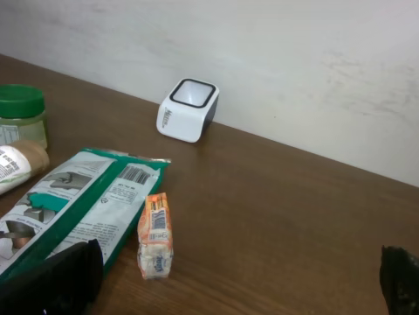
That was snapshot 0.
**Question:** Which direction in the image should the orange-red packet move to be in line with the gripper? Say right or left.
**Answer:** Right.

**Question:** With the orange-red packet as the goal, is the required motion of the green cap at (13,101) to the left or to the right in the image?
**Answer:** Right.

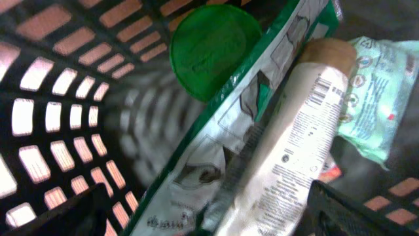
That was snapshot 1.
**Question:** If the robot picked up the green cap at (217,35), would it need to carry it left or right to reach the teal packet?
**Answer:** Right.

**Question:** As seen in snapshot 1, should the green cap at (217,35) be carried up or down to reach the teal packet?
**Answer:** Down.

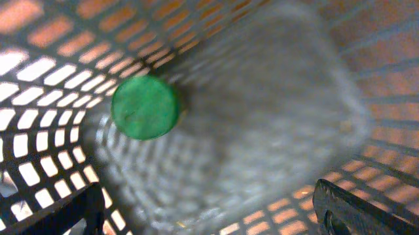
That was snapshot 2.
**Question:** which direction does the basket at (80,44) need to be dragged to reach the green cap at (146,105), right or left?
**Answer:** Right.

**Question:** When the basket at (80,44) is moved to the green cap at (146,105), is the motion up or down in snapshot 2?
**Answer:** Down.

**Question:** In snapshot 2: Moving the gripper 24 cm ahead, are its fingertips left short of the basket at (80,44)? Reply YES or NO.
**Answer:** NO.

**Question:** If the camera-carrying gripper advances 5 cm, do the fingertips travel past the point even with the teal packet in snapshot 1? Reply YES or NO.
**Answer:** NO.

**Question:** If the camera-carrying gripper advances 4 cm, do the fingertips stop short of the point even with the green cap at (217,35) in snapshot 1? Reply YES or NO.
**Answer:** YES.

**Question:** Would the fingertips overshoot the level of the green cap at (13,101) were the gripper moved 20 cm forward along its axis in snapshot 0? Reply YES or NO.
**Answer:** NO.

